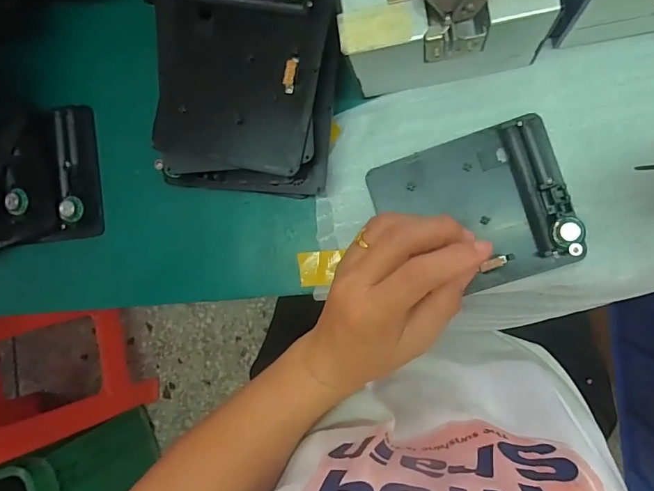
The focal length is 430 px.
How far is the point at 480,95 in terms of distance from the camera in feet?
1.007

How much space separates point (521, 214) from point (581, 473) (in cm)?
16.8

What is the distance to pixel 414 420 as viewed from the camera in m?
0.288

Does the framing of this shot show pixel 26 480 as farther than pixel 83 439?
No

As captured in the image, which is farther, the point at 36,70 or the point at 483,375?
the point at 36,70

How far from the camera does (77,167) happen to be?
0.371 metres

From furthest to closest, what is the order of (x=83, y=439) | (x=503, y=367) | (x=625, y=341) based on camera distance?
(x=83, y=439) > (x=625, y=341) > (x=503, y=367)

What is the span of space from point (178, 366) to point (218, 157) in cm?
100.4

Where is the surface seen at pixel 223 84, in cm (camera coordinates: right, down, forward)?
(-7.0, -11.0, 30.1)

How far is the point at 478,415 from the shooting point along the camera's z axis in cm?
27.7

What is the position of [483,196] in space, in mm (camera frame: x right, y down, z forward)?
(116, -37, 307)

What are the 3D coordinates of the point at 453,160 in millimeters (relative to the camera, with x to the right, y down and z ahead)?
(94, -63, 311)

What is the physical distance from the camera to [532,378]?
31.1 centimetres

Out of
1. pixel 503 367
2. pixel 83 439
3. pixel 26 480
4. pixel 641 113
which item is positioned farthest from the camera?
pixel 83 439

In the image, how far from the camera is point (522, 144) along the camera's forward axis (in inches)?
11.41

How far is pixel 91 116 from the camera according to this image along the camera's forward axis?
0.374m

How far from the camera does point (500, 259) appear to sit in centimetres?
29.9

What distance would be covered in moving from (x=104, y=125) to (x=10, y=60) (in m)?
0.076

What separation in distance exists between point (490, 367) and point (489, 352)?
2.7 cm

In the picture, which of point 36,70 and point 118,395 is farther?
point 118,395

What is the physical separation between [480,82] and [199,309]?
990 millimetres

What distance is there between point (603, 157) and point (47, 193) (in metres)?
0.422

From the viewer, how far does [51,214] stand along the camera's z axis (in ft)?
1.180
